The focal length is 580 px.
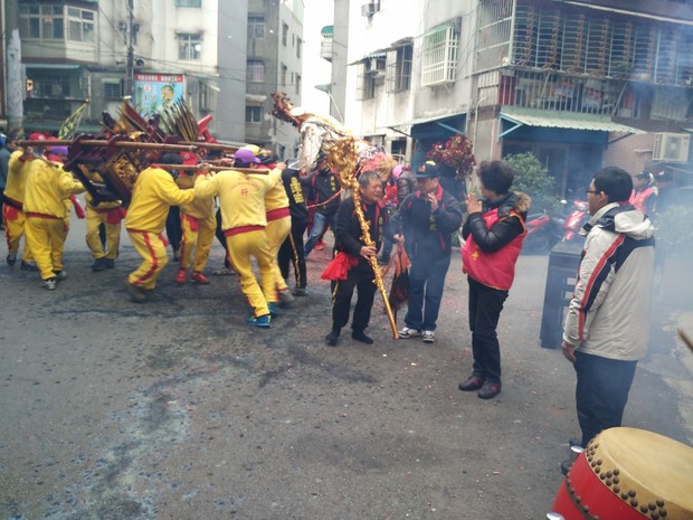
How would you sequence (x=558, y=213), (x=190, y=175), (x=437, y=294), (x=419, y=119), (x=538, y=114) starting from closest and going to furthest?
(x=437, y=294) → (x=190, y=175) → (x=558, y=213) → (x=538, y=114) → (x=419, y=119)

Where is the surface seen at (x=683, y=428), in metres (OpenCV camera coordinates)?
(2.49, 1.24, 4.30)

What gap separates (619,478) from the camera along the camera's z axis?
2215 mm

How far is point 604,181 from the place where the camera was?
3477 mm

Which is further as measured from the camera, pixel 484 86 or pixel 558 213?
pixel 484 86

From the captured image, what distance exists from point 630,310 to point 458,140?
7785mm

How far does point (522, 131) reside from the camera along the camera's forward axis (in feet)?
50.6

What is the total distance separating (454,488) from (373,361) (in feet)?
6.70

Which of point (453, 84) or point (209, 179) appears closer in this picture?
point (209, 179)

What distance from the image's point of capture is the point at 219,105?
121ft

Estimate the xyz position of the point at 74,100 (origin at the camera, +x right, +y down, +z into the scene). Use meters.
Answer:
(-14.69, -8.63, 31.44)

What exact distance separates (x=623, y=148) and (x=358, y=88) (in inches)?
474

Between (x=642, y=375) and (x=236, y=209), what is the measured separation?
4273 millimetres

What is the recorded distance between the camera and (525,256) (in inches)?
463

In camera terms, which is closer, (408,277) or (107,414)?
(107,414)

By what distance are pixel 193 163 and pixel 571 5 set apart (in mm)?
11486

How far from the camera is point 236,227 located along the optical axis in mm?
6160

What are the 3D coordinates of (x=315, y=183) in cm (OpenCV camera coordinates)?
(-44, -110, 843)

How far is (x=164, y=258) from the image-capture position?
6727 mm

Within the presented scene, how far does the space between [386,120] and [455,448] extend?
19.6 metres

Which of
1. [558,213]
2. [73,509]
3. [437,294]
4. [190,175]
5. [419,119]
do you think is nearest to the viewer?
[73,509]

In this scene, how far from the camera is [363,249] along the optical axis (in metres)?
5.39

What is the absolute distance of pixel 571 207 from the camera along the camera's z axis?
1297 centimetres
